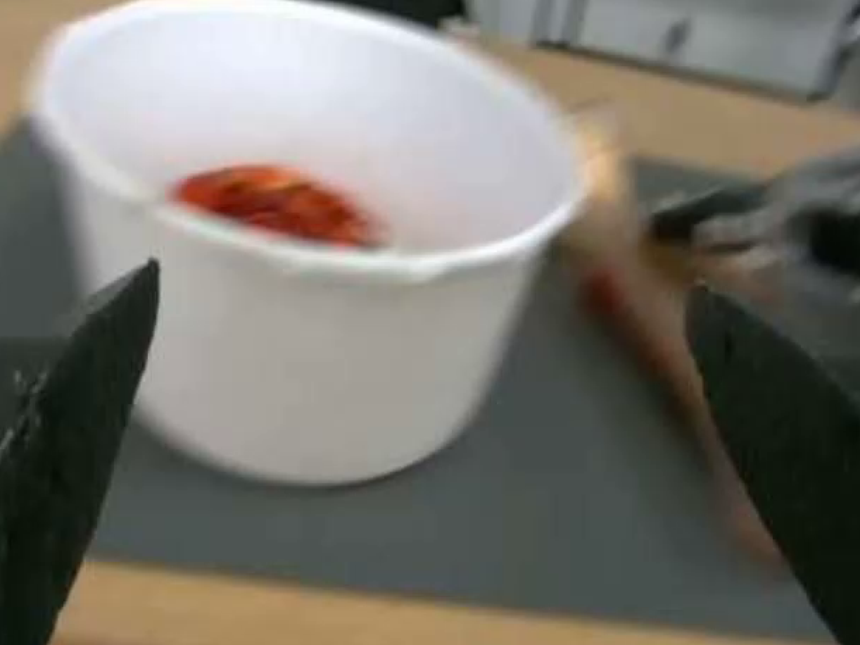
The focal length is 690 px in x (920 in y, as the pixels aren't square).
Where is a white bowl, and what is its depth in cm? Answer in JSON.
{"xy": [308, 364], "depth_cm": 23.3}
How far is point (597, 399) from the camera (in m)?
0.342
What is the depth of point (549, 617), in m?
0.248
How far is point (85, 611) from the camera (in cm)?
22.2
